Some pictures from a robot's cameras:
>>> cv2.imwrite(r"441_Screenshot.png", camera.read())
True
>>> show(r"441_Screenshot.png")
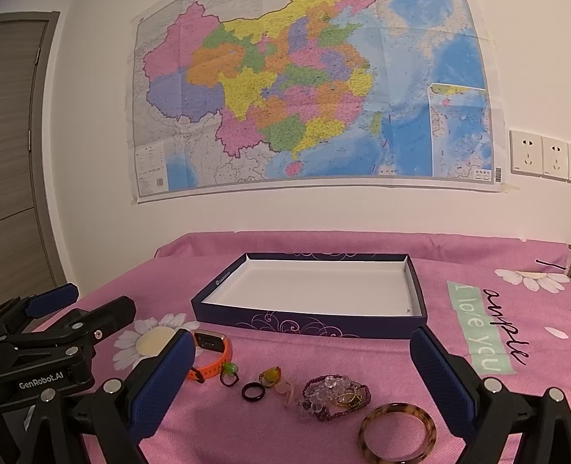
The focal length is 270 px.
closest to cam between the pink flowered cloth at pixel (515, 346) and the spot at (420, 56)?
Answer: It looks like the pink flowered cloth at pixel (515, 346) is nearer.
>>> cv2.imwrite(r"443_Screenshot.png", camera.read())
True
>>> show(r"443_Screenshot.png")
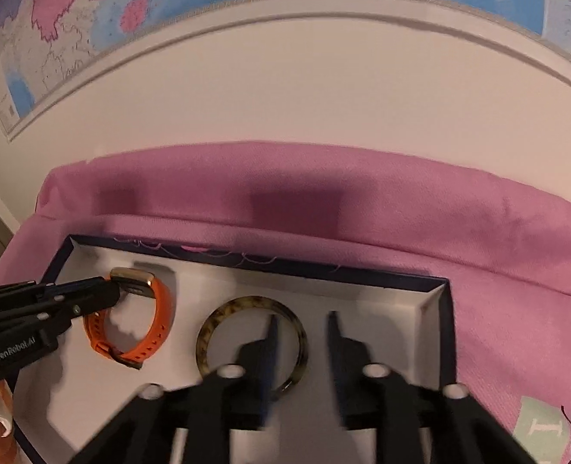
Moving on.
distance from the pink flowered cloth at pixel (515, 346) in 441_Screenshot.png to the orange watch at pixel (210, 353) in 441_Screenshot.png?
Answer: Roughly 35.8 cm.
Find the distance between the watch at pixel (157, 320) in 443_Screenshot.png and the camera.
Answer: 13.5 cm or so.
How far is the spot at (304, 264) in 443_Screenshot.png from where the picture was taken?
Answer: Maybe 13.4 cm.
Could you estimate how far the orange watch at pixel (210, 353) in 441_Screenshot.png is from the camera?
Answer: The camera is 27.5 cm from the orange watch at pixel (210, 353) in 441_Screenshot.png.
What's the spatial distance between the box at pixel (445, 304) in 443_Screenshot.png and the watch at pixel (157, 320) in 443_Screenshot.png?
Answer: Best guess: 15.7 cm.
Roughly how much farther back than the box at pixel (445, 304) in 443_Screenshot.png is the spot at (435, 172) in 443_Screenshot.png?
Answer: About 4.9 cm.
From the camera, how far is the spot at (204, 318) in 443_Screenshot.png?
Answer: Maybe 14.8 cm.
